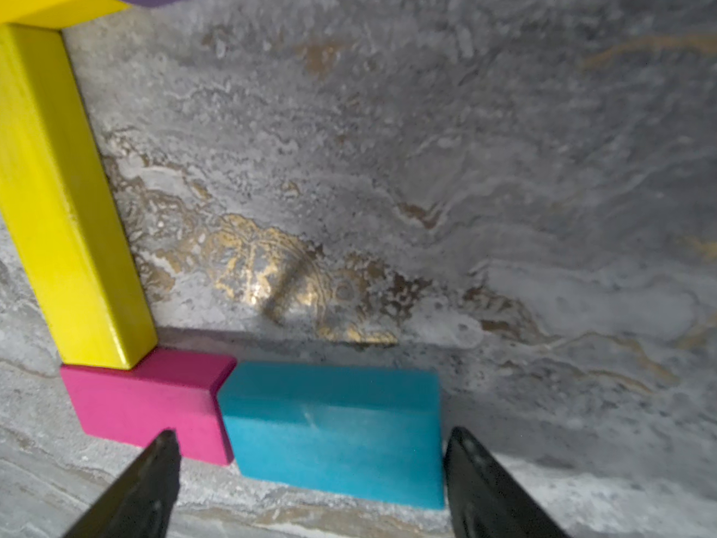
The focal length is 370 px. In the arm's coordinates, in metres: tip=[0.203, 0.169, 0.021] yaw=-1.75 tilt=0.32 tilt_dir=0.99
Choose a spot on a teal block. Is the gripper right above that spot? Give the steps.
Teal block: pixel (329, 427)
Where the gripper would land: (320, 444)
Error right in the image ≈ 0.002 m
Error up in the image ≈ 0.006 m
Image right, in the arm's axes = (cos(yaw), sin(yaw)) = (cos(-1.75), sin(-1.75)) = (-0.178, -0.984)
Image up, in the arm's axes = (-sin(yaw), cos(yaw)) = (0.984, -0.178)
Move = error right × image right + error up × image up = 0.002 × (-0.178, -0.984) + 0.006 × (0.984, -0.178) = (0.006, -0.003) m
Goal = tip + move = (0.203, 0.169) + (0.006, -0.003) = (0.209, 0.166) m
Length of the move = √(0.006² + (-0.003)²) = 0.007 m
Lined up (within 0.02 m)? 0.007 < 0.02, so yes
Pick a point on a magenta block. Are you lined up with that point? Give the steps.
Magenta block: pixel (149, 403)
Where the gripper would land: (320, 444)
Error right in the image ≈ -0.056 m
Error up in the image ≈ -0.003 m
Image right, in the arm's axes = (cos(yaw), sin(yaw)) = (cos(-1.75), sin(-1.75)) = (-0.178, -0.984)
Image up, in the arm's axes = (-sin(yaw), cos(yaw)) = (0.984, -0.178)
Move = error right × image right + error up × image up = -0.056 × (-0.178, -0.984) + (-0.003) × (0.984, -0.178) = (0.007, 0.056) m
Goal = tip + move = (0.203, 0.169) + (0.007, 0.056) = (0.210, 0.225) m
Length of the move = √(0.007² + 0.056²) = 0.056 m
Lined up (within 0.02 m)? 0.056 ≥ 0.02, so no
